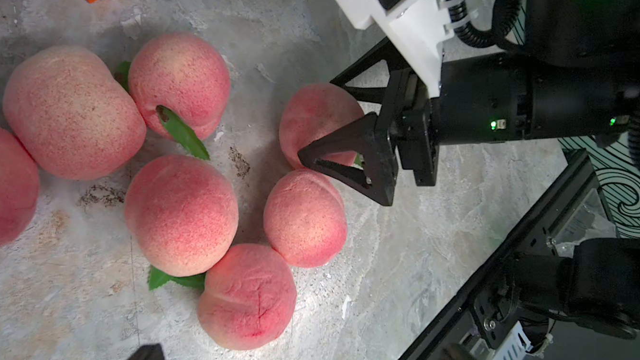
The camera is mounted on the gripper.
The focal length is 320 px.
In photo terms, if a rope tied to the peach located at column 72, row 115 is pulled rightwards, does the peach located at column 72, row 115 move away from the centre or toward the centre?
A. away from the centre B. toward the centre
B. toward the centre

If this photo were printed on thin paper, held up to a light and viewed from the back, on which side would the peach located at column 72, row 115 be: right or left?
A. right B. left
A. right

